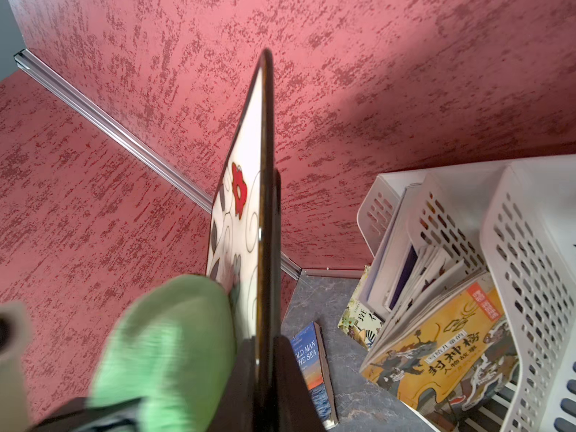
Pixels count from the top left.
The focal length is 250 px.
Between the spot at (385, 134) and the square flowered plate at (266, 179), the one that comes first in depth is the square flowered plate at (266, 179).
